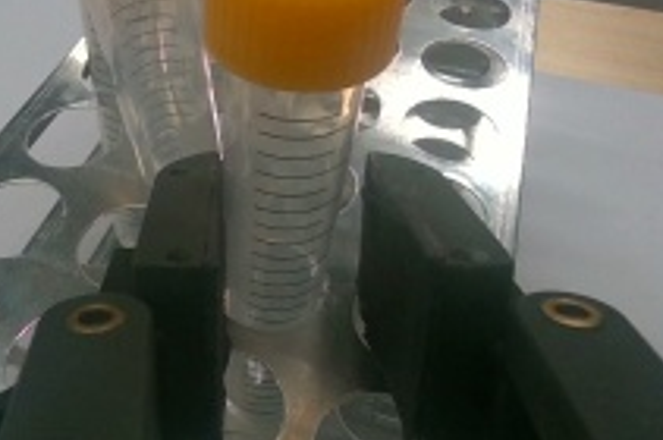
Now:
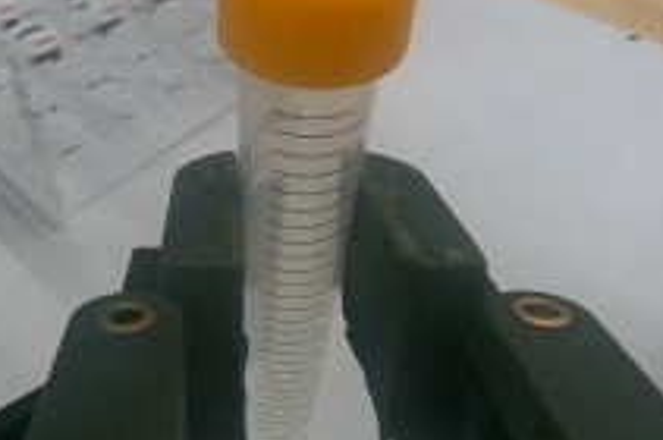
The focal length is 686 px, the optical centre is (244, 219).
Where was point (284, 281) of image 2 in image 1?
moved
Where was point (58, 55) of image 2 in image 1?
out of view
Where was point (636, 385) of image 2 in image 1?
on the gripper
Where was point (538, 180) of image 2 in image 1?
out of view
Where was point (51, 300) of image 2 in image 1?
out of view
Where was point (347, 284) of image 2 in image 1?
on the gripper
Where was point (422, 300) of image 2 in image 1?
on the gripper
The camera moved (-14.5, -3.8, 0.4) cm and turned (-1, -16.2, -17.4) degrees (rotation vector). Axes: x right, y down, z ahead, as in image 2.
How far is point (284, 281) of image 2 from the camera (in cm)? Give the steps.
Match in image 1: it moved, so can't triangulate
Depth by eye ≈ 9.0 cm
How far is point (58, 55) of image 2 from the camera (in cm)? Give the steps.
Match in image 1: out of view, so can't triangulate
Depth by eye ≈ 20.9 cm
